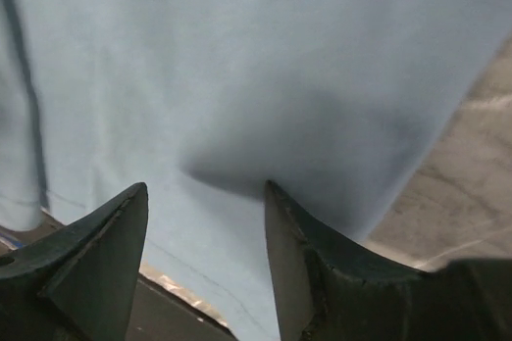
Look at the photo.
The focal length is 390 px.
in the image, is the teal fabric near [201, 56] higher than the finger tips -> Yes
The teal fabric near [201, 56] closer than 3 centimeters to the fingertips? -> No
